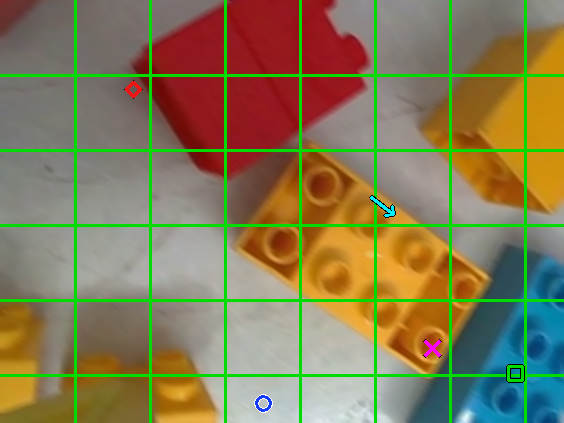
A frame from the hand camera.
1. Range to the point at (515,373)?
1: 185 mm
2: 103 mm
1
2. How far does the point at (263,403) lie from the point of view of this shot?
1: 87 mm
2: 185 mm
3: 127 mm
2
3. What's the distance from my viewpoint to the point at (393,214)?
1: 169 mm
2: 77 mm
1
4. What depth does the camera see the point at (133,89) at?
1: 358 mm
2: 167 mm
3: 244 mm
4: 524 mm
2
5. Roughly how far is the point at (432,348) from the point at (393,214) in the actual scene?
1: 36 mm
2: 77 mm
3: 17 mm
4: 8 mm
1
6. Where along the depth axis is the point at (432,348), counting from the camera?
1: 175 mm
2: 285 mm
1
